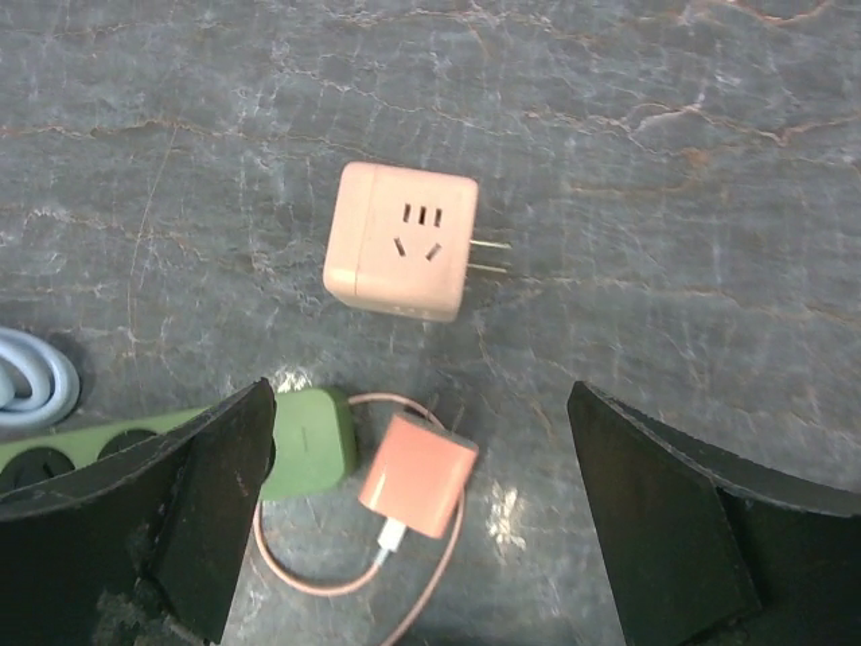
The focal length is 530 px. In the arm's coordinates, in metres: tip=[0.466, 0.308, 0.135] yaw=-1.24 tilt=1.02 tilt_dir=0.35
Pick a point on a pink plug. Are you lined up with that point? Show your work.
Pink plug: at (417, 482)
Going straight down, the gripper lands at: (428, 402)
Gap right in the picture ≈ -0.003 m
Gap up in the picture ≈ -0.035 m
Picture right, in the arm's axes = (cos(yaw), sin(yaw)) = (cos(-1.24), sin(-1.24)) = (0.325, -0.946)
Picture up, in the arm's axes = (-sin(yaw), cos(yaw)) = (0.946, 0.325)
Move = gap right · picture right + gap up · picture up = -0.003 · (0.325, -0.946) + (-0.035) · (0.946, 0.325) = (-0.034, -0.009) m
Target = tip + move = (0.466, 0.308) + (-0.034, -0.009) = (0.432, 0.299) m
Distance to move = √((-0.034)² + (-0.009)²) = 0.035 m
Lined up (within 0.02 m)? 0.035 ≥ 0.02, so no
